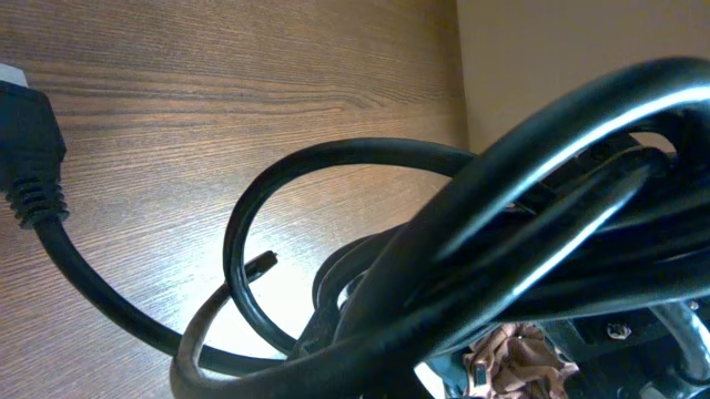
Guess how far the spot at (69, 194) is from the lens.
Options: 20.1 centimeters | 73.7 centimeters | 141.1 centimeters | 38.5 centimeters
20.1 centimeters

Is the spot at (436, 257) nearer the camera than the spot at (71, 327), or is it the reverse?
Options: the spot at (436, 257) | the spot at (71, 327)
the spot at (436, 257)

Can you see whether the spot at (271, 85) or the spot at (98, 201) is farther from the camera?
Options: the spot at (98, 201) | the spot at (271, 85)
the spot at (271, 85)

